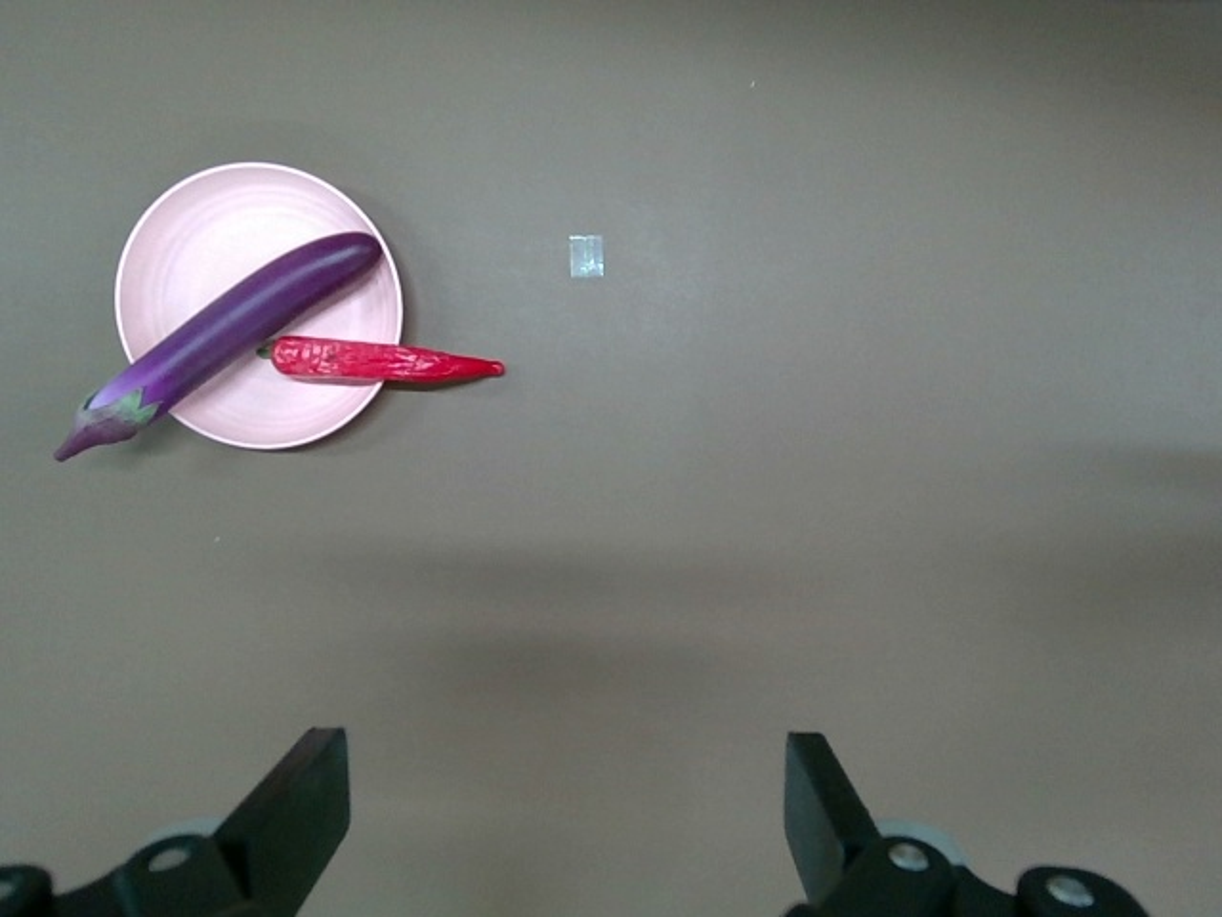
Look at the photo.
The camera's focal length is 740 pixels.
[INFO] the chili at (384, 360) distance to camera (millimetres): 516
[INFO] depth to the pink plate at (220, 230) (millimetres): 531
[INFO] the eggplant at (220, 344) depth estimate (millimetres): 498
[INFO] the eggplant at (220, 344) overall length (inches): 10
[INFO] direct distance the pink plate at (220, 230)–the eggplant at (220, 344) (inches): 4
